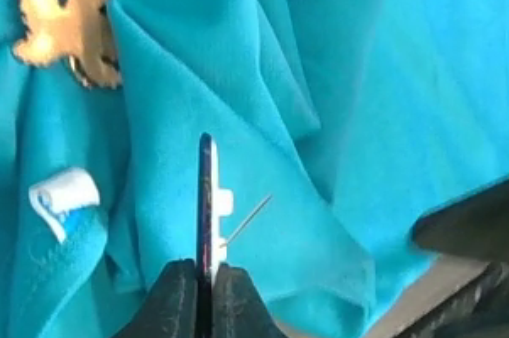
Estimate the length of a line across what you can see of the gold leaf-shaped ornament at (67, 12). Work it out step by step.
Physical size ≈ 2.6 cm
Endpoints: (21, 16), (106, 10)
Size in the image = √((106 - 21)² + (16 - 10)²) = 85 px
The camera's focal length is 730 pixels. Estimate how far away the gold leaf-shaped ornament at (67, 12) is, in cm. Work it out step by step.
Depth = focal length × physical size / size in the image = 730 × 2.6 / 85 = 22.3 cm
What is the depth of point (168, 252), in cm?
21.3
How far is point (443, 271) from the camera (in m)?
0.444
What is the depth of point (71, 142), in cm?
20.8
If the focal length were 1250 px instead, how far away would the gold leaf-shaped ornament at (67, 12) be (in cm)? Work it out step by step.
Depth = focal length × physical size / size in the image = 1250 × 2.6 / 85 = 38.2 cm
